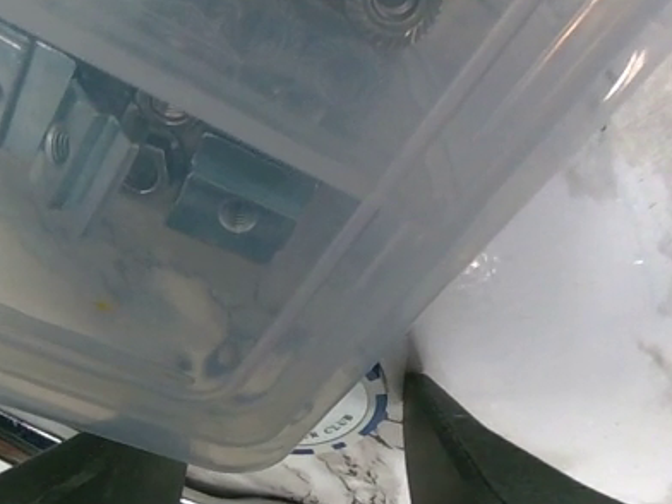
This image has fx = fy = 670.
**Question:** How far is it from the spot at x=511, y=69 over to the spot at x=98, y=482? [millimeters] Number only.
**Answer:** 82

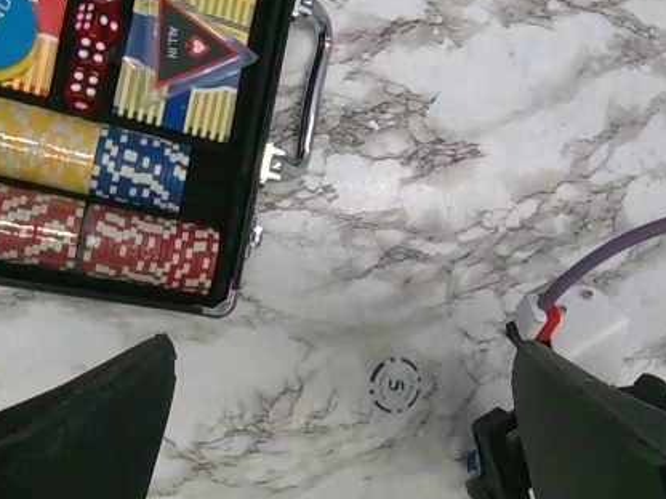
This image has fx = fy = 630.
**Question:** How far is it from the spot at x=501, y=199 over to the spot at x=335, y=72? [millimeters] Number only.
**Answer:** 158

